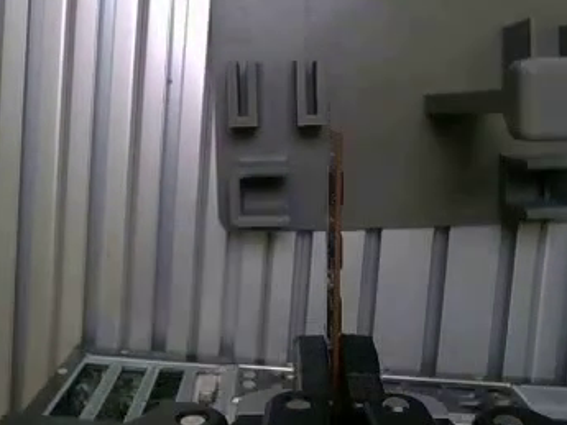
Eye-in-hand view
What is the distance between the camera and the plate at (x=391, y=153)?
359 millimetres or so.
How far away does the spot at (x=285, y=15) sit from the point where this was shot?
It's roughly 345 millimetres from the lens.
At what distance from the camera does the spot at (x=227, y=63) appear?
Somewhere near 339 millimetres.
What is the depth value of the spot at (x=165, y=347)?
I'd say 379 millimetres.
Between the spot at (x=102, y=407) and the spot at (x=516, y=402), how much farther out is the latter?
Around 49 millimetres deeper.
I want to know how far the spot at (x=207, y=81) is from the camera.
It's 356 millimetres away.
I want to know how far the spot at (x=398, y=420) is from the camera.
Looks like 113 millimetres.
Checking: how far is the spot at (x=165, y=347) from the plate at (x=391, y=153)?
approx 170 millimetres
